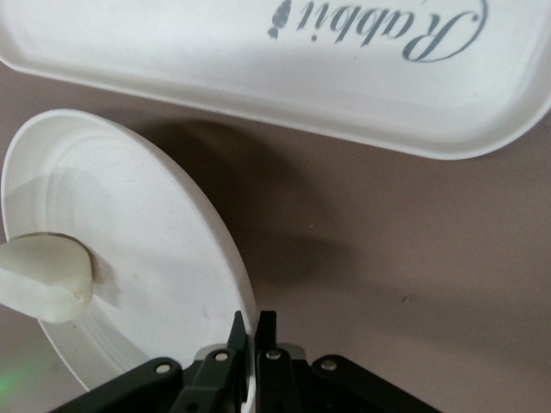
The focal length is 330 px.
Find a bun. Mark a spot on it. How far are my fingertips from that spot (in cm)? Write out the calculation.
Where the fingertips would meet: pixel (255, 329), depth ≈ 16.4 cm
Bun: pixel (43, 277), depth ≈ 19.2 cm
Ahead = object depth - fingertip depth = 19.2 - 16.4 = 2.8 cm
Right of the fingertips ≈ -12.5 cm
Down from the fingertips ≈ -1.9 cm
Total distance = sqrt(ahead^2 + right^2 + down^2) = sqrt(2.8^2 + (-12.5)^2 + (-1.9)^2) = 12.9 cm
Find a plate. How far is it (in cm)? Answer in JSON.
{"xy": [130, 268], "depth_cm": 21.1}
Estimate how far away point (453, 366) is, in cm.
18.3
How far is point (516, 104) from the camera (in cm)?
12.8
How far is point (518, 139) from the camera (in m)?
0.136
